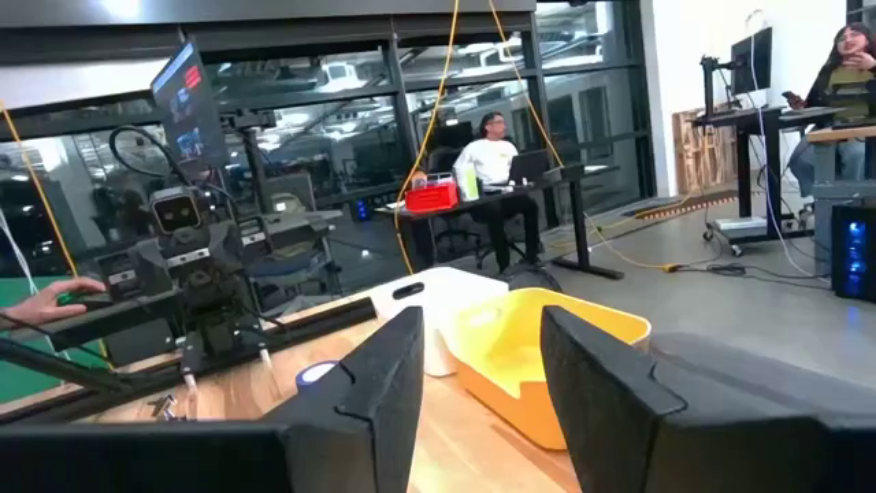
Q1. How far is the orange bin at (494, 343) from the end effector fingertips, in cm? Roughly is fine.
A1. 45

